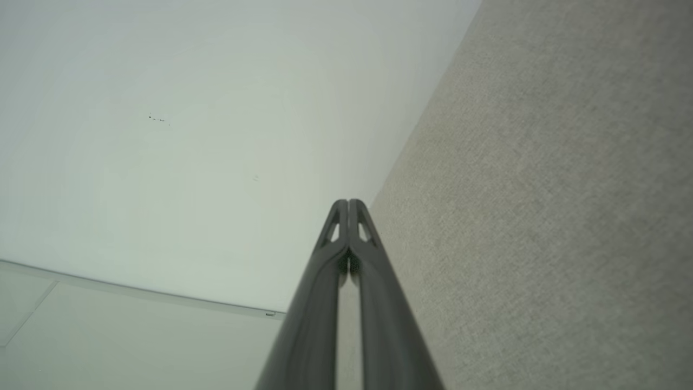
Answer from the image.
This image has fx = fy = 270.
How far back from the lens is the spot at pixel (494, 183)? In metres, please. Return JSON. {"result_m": 0.202}
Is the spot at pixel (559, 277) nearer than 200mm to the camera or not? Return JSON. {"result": true}
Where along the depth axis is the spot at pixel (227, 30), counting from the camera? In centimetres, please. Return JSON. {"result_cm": 50.7}
